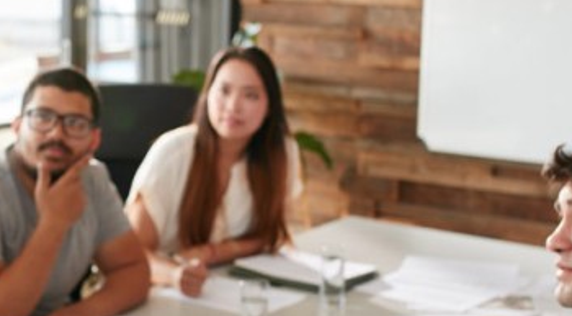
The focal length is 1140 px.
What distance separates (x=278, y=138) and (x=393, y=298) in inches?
30.9

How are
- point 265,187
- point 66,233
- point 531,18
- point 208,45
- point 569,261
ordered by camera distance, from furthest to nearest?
1. point 208,45
2. point 531,18
3. point 265,187
4. point 66,233
5. point 569,261

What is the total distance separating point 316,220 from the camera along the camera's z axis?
15.8 feet

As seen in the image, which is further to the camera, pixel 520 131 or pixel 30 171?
pixel 520 131

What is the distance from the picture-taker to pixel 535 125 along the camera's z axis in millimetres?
4295

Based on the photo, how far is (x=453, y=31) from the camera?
14.3ft

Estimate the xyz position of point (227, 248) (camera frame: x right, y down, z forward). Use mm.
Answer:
(-157, 242, 3069)

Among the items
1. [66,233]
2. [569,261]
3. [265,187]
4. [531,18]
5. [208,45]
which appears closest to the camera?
[569,261]

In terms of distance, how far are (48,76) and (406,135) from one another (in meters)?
2.24

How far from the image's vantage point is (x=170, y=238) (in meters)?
3.20

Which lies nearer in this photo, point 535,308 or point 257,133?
point 535,308

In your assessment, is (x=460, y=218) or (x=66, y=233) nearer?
(x=66, y=233)

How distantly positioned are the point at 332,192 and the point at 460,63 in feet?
2.52

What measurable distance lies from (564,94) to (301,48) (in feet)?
3.52

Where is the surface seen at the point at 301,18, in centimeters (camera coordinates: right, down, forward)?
(6, -57, 468)

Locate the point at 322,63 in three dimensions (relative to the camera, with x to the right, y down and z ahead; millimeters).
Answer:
(147, -385, 4653)

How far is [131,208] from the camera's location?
314cm

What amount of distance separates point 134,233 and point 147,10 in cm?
261

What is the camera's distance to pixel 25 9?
26.1ft

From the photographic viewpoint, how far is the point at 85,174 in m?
2.71

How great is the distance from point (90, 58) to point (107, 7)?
26 cm

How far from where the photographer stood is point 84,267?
104 inches

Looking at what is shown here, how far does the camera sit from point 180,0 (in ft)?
16.6
